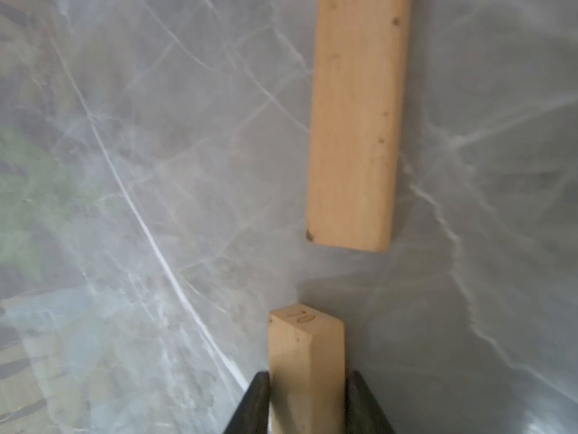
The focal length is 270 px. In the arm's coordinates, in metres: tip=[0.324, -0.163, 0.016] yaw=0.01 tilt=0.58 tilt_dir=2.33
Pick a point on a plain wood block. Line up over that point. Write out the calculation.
Plain wood block: at (304, 345)
Where the gripper would land: (306, 389)
Error right in the picture ≈ 0.004 m
Error up in the picture ≈ 0.020 m
Picture right, in the arm's axes = (cos(yaw), sin(yaw)) = (cos(0.01), sin(0.01)) = (1.000, 0.010)
Picture up, in the arm's axes = (-sin(yaw), cos(yaw)) = (-0.010, 1.000)
Move = error right × picture right + error up × picture up = 0.004 × (1.000, 0.010) + 0.020 × (-0.010, 1.000) = (0.004, 0.020) m
Goal = tip + move = (0.324, -0.163) + (0.004, 0.020) = (0.328, -0.143) m
Length of the move = √(0.004² + 0.020²) = 0.02040 m
Already lined up (within 0.02 m)? 0.02040 ≥ 0.02, so no
